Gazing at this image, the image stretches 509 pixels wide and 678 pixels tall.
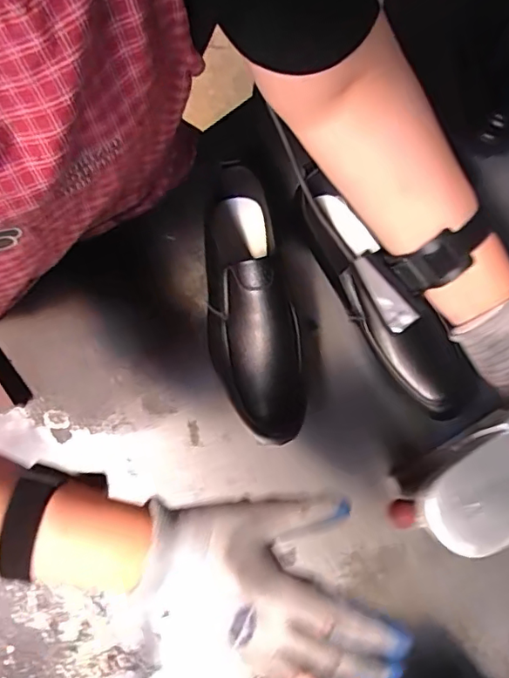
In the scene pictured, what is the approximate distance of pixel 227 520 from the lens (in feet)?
1.097

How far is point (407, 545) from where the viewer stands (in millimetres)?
542

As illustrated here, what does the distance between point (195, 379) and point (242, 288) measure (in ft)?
0.419

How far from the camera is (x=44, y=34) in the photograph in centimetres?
21.8

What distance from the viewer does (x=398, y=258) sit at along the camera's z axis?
0.426m

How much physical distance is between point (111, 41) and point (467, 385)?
46.6 centimetres

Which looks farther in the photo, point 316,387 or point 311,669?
point 316,387

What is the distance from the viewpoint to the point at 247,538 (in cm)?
32.8

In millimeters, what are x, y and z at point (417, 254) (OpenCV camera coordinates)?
(126, -65, 413)

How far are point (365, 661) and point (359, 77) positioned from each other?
37.1cm

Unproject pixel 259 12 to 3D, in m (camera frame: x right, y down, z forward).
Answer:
(0.003, -0.235, 0.383)

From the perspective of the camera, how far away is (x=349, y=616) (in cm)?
30.5

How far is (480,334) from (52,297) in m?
0.448

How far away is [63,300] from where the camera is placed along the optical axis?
0.604 metres

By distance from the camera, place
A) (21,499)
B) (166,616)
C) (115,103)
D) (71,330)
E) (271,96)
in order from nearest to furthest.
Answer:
1. (115,103)
2. (21,499)
3. (271,96)
4. (166,616)
5. (71,330)

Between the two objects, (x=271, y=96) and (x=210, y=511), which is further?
(x=271, y=96)

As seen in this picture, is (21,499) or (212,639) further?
(212,639)

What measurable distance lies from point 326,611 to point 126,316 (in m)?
0.403

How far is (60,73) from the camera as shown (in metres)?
0.233

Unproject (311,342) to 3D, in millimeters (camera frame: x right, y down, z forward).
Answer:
(63, 3, 584)

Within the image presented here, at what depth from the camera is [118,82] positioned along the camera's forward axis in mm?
269

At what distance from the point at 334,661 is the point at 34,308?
0.465 metres

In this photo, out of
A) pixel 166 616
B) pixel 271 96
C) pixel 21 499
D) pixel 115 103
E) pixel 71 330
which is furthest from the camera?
pixel 71 330
